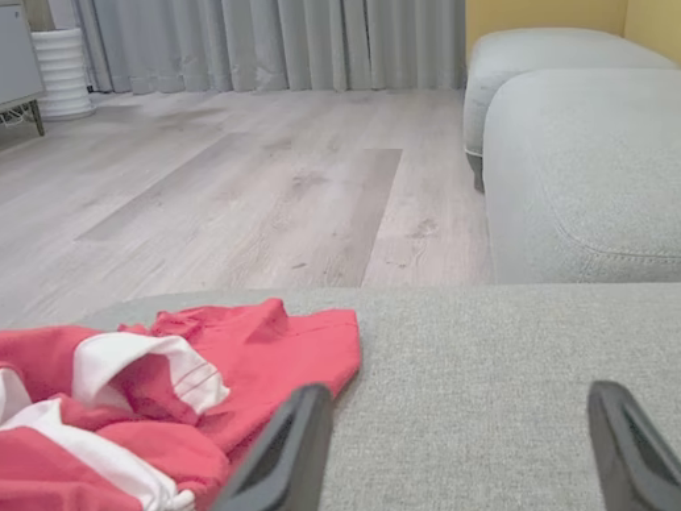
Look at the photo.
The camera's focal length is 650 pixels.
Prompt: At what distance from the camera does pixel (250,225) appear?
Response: About 1.716m.

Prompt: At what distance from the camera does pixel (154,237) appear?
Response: About 1.689m.

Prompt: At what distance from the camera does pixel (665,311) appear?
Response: About 0.347m.

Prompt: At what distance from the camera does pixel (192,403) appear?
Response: About 0.261m.

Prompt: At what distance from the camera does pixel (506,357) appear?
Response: About 0.311m.

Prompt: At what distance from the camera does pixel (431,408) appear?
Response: About 0.277m.

